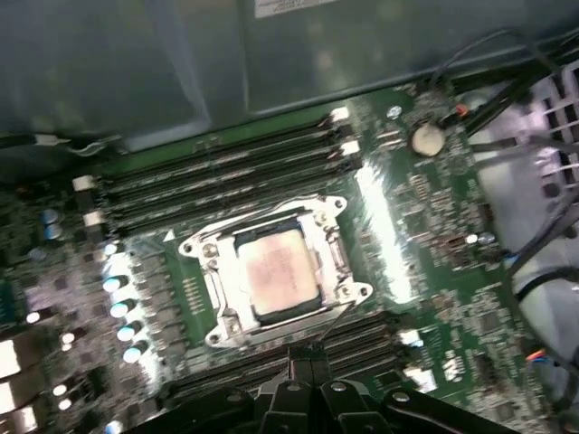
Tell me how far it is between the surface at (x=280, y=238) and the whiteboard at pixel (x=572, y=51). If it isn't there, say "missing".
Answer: missing
